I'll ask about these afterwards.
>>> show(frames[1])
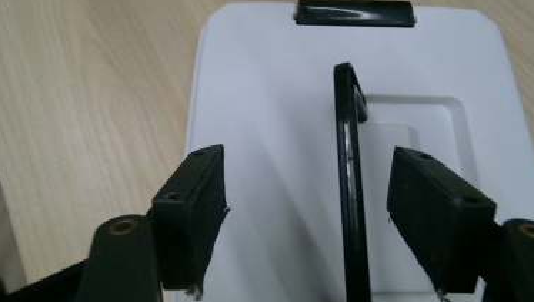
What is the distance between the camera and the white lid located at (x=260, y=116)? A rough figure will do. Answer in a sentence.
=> The white lid located at (x=260, y=116) has a depth from the camera of 158 mm.
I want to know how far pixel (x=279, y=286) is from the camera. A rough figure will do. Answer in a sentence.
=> Pixel (x=279, y=286) has a depth from the camera of 136 mm.
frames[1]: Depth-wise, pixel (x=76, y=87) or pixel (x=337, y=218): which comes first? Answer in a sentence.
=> In the comparison between pixel (x=76, y=87) and pixel (x=337, y=218), the closer to the camera is pixel (x=337, y=218).
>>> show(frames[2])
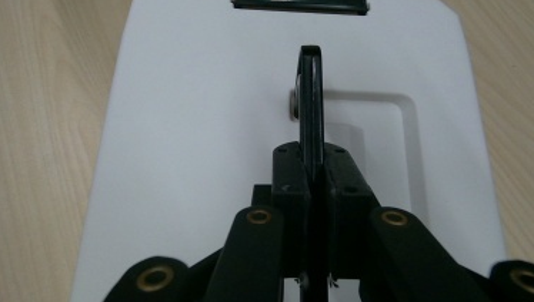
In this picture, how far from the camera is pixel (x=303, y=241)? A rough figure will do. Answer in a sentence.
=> In camera coordinates, pixel (x=303, y=241) has a depth of 76 mm.
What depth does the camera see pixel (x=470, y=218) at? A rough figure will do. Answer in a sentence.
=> Pixel (x=470, y=218) sits 113 mm from the camera.
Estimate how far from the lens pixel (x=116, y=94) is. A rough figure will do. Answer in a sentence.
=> Pixel (x=116, y=94) has a depth from the camera of 129 mm.
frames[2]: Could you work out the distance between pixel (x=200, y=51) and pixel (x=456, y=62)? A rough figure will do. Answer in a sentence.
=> A straight line from pixel (x=200, y=51) to pixel (x=456, y=62) would be 119 mm long.
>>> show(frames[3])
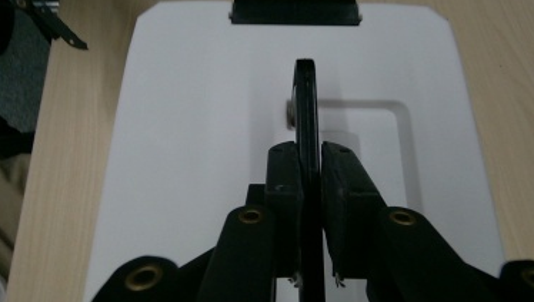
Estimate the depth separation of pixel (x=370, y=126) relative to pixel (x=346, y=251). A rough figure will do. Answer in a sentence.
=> Taking pixel (x=346, y=251) as the reference, pixel (x=370, y=126) is farther away by 63 mm.
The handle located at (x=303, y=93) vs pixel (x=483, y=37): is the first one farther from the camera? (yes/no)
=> No.
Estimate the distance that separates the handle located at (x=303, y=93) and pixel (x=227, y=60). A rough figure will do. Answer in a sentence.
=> The segment joining the handle located at (x=303, y=93) and pixel (x=227, y=60) has a length of 56 mm.
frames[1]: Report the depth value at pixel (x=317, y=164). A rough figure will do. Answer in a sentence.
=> Along the camera's viewing axis, pixel (x=317, y=164) is 151 mm out.
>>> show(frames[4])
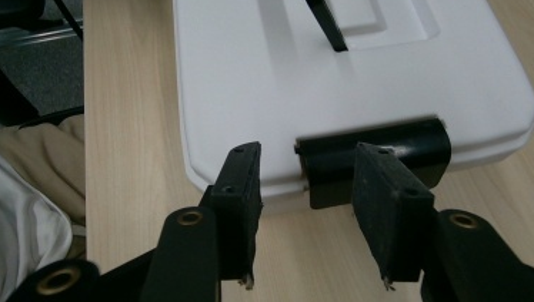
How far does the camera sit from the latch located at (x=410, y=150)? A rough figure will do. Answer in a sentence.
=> The distance from the camera to the latch located at (x=410, y=150) is 140 mm.
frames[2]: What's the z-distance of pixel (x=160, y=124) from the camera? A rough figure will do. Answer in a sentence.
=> Pixel (x=160, y=124) lies at roughly 123 mm from the camera.
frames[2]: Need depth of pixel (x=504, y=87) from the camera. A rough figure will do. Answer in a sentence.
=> The camera's distance to pixel (x=504, y=87) comes out to 238 mm.
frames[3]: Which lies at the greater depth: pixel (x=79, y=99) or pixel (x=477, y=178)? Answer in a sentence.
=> Of pixel (x=79, y=99) and pixel (x=477, y=178), the more distant from the viewpoint is pixel (x=79, y=99).
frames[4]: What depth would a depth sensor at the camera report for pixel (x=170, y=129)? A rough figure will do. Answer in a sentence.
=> Pixel (x=170, y=129) is at a depth of 314 mm.
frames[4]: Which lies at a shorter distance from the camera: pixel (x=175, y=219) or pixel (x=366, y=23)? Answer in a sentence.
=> Checking pixel (x=175, y=219) against pixel (x=366, y=23), the one with less depth is pixel (x=175, y=219).
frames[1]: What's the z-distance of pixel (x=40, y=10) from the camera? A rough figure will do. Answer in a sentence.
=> Pixel (x=40, y=10) is at a depth of 211 mm.
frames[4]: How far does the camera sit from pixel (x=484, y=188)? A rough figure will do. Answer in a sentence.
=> The camera's distance to pixel (x=484, y=188) comes out to 275 mm.
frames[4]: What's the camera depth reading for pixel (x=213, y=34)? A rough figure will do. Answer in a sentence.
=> Pixel (x=213, y=34) appears at a camera distance of 168 mm.
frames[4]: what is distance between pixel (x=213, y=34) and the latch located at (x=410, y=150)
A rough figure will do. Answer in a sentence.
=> Measured in 3D, the distance from pixel (x=213, y=34) to the latch located at (x=410, y=150) is 117 mm.
